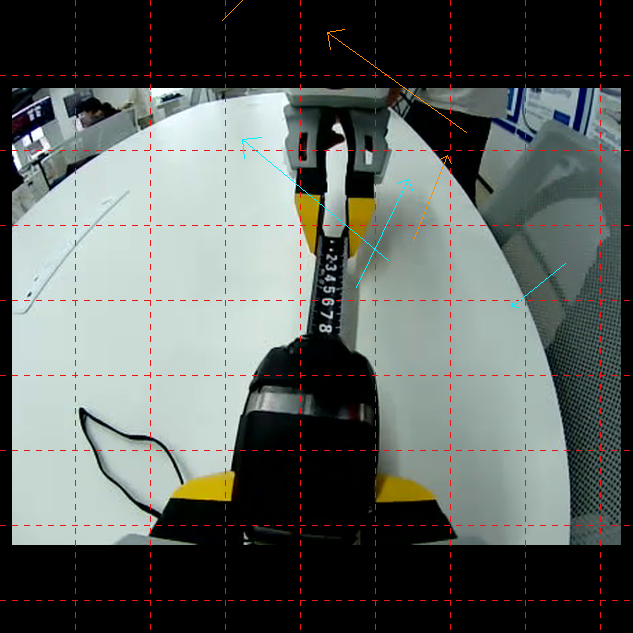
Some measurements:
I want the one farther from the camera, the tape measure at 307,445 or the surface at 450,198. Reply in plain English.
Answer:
Of the tape measure at 307,445 and the surface at 450,198, the more remote from the camera is the surface at 450,198.
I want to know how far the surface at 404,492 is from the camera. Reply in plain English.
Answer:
In camera coordinates, the surface at 404,492 has a depth of 85mm.
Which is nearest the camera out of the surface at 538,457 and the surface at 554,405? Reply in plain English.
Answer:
Between the surface at 538,457 and the surface at 554,405, the one closer to the camera is the surface at 538,457.
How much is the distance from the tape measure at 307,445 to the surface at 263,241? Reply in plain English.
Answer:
The Euclidean distance from the tape measure at 307,445 to the surface at 263,241 measures 234mm.
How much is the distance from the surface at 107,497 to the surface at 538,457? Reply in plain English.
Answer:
Measured point to point, the surface at 107,497 and the surface at 538,457 are 293mm apart.
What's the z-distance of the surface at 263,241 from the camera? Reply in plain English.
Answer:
The surface at 263,241 appears at a camera distance of 281mm.
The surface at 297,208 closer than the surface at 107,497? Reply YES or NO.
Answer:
NO.
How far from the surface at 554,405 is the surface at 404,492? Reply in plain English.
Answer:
The estimated distance from the surface at 554,405 to the surface at 404,492 is 173mm.
